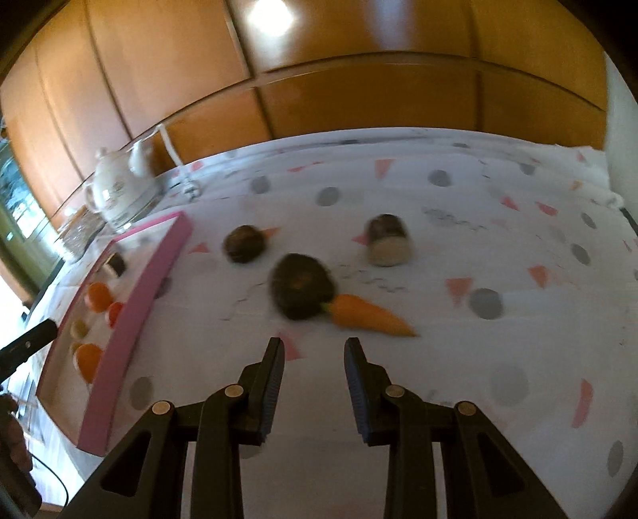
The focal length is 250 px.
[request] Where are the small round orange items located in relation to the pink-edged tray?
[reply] The small round orange items are in the pink-edged tray.
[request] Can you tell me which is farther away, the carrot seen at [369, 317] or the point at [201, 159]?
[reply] the point at [201, 159]
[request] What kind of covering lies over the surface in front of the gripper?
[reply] The surface is covered with a white cloth patterned with grey dots and reddish triangles.
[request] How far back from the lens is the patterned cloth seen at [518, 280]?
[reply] about 14.8 centimeters
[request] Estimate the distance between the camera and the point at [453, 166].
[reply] about 24.0 centimeters
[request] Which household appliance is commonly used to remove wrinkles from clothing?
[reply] An iron
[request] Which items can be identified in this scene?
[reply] A carrot, dark roundish objects, a pink-edged tray, a white kettle and a patterned cloth
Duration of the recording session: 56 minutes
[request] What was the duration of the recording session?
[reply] The recording session lasted 56 minutes.
